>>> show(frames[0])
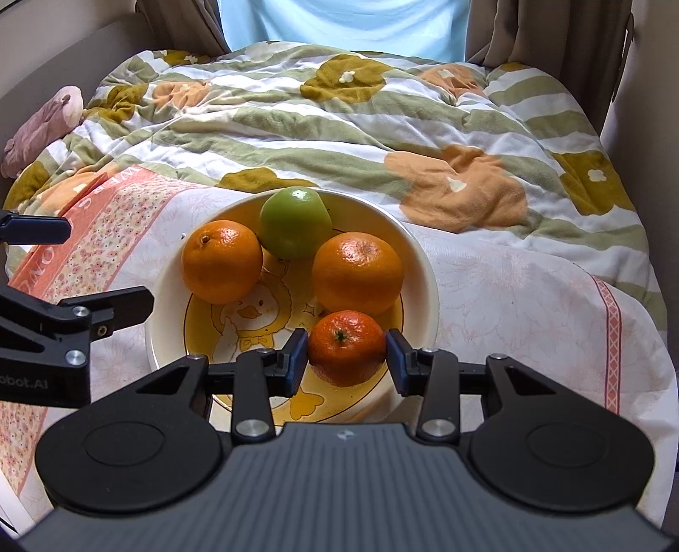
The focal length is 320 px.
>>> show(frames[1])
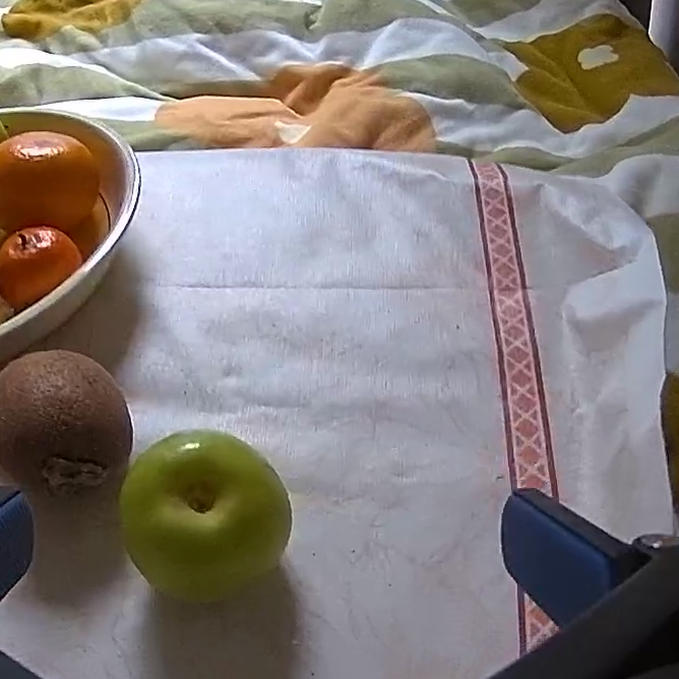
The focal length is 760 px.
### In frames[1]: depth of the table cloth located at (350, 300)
I'd say 32.5 cm.

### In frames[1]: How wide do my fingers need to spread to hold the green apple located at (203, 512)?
Close to 5.0 cm.

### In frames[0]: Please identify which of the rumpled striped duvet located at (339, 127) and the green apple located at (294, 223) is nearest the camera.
The green apple is closest.

